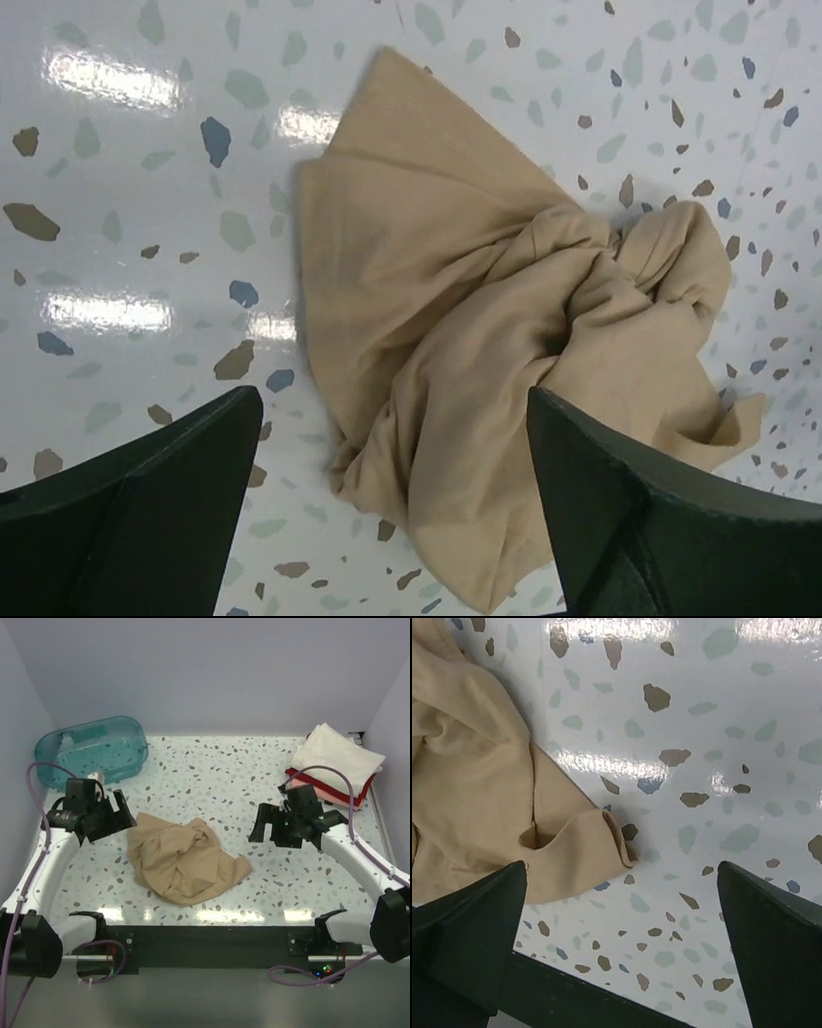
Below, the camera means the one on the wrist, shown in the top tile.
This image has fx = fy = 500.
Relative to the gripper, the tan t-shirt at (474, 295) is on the right.
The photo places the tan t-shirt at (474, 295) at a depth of 25.5 cm.
